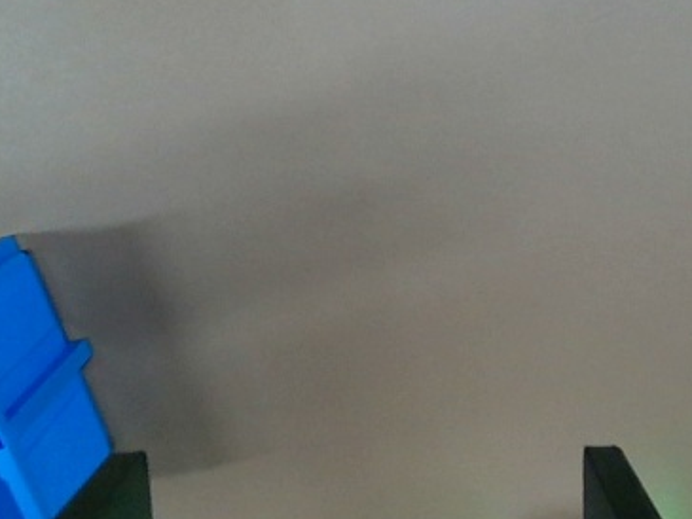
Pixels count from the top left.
quick q: the surface at (x=575, y=472) under 40 centimetres from the cam? Answer in JSON.

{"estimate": false}

How far off is the surface at (x=512, y=27) from whoever took this picture (cm)? A rough figure will do. Answer in JSON.

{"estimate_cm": 58}

Give me the range from the camera to the surface at (x=435, y=281). Give it in cm. A rough figure will do. Answer in JSON.

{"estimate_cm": 67}

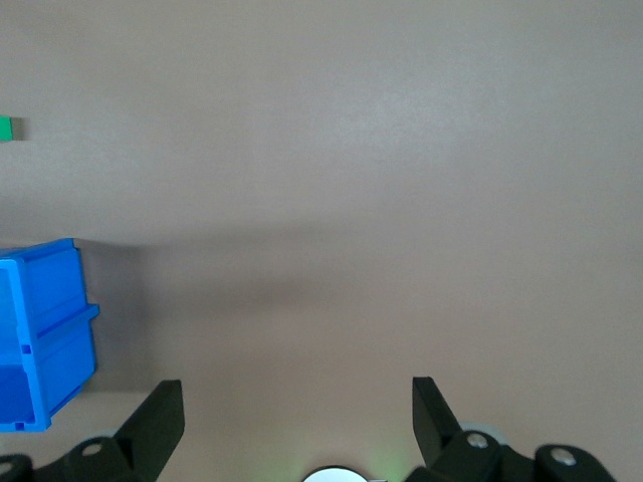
quick q: the surface at (x=221, y=195) under 83 centimetres from the cam? Answer in JSON.

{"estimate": true}

How far off is the surface at (x=488, y=402) from whoever took this picture (cm)? A rough figure will do. Answer in JSON.

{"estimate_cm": 67}

Give me the range from the camera to the surface at (x=416, y=365). Give it in cm. A rough figure will do. Answer in JSON.

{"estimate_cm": 66}

